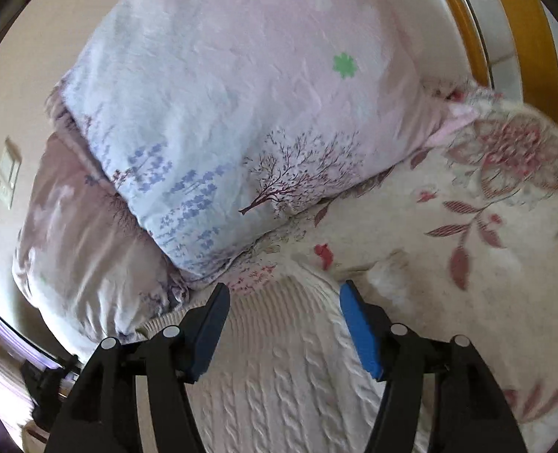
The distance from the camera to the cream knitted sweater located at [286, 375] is 155mm.
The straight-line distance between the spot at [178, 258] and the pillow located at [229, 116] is 187mm.
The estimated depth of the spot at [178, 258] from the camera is 273mm.
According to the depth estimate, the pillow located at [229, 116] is 177mm from the camera.
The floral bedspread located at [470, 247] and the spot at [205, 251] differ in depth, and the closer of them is the floral bedspread located at [470, 247].
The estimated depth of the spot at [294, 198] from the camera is 237mm.
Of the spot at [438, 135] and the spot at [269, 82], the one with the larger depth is the spot at [438, 135].
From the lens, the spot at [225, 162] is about 201mm away.
